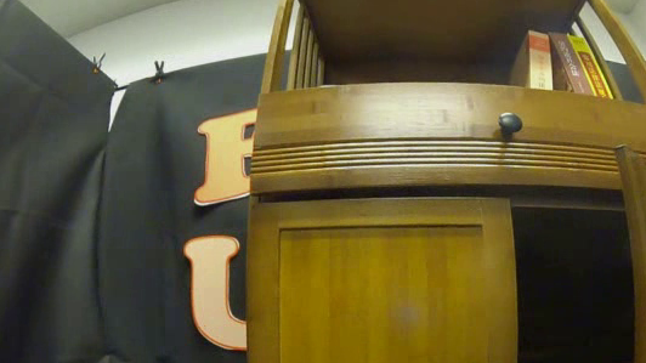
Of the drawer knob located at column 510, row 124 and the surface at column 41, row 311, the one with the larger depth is the surface at column 41, row 311.
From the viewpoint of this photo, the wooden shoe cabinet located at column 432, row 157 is 16.4 in away.
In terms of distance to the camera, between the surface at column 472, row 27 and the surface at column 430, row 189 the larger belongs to the surface at column 472, row 27.
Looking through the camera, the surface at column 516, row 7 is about 28.7 in away.
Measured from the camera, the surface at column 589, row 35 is 24.5 in away.
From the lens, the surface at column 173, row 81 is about 50.3 in away.
